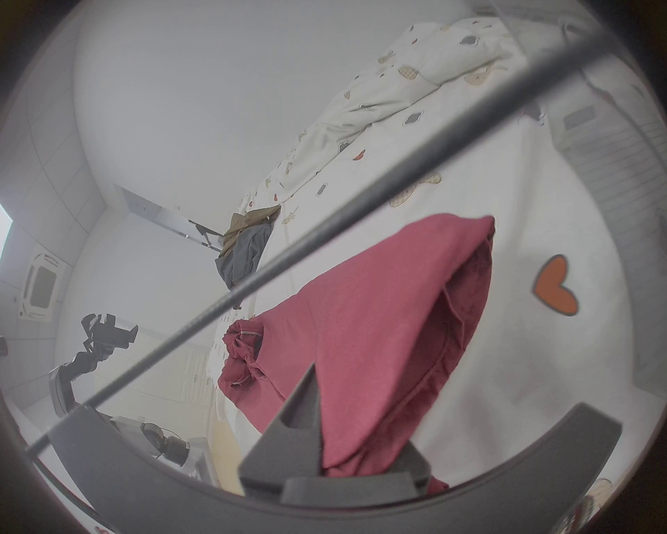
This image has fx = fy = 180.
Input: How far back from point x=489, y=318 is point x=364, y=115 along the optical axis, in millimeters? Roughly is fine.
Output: 257
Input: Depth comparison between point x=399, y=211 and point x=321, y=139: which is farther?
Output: point x=321, y=139
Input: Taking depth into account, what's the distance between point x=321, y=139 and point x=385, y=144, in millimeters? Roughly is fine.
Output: 277
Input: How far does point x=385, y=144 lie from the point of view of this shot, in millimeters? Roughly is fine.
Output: 304
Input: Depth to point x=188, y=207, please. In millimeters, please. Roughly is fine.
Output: 1715
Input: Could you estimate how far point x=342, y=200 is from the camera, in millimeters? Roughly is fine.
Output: 350
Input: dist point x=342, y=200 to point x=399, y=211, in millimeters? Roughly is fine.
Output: 164
